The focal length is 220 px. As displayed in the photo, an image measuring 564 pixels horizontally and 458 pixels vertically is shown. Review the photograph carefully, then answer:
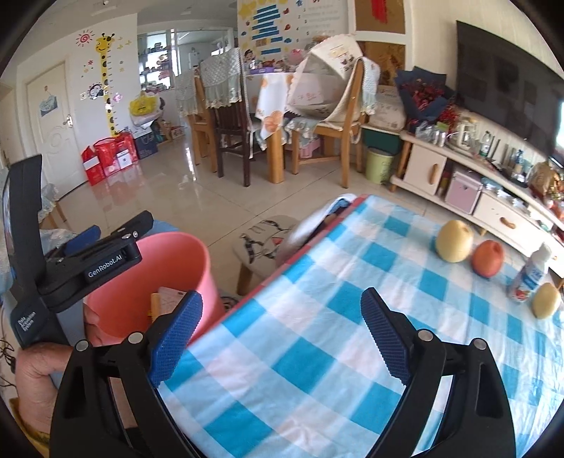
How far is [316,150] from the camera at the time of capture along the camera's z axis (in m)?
1.92

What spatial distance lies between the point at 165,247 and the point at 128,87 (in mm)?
3235

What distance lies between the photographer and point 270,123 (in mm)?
1234

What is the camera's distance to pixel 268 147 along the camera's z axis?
4.552 feet

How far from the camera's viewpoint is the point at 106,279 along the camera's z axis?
0.337 ft

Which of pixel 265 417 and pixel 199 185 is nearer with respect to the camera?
pixel 265 417

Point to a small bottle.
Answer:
(528,278)

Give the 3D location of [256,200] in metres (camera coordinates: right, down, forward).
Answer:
(-0.171, -0.208, 1.365)

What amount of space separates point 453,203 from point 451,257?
1113mm

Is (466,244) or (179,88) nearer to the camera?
(466,244)

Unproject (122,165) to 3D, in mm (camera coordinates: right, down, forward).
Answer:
(-2074, -877, 2133)

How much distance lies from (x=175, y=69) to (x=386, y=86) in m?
3.73

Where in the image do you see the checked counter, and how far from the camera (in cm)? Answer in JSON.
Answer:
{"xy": [317, 369], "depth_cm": 21.7}

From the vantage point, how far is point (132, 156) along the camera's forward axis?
7.293 feet

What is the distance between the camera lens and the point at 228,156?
2009 millimetres

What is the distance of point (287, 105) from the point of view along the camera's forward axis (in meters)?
1.23

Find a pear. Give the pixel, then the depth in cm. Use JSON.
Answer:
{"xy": [453, 241], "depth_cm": 30.4}

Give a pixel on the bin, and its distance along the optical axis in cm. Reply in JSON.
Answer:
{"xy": [176, 260], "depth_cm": 35.7}

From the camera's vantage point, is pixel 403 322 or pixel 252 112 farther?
pixel 252 112

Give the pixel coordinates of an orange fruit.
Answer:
(488,259)

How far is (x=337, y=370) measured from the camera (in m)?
0.21

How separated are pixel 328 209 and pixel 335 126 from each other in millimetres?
1068
